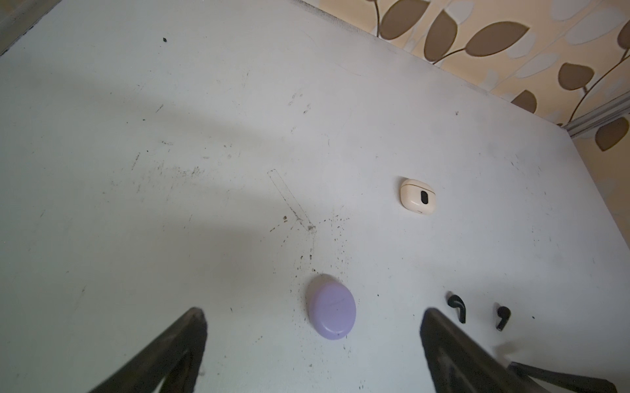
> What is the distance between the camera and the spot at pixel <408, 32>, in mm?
509 mm
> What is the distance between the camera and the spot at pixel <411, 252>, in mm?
297 mm
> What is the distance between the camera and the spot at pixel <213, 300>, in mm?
202 mm
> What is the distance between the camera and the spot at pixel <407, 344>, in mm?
247 mm
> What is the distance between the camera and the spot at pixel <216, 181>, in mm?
245 mm
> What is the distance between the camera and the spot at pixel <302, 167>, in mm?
291 mm
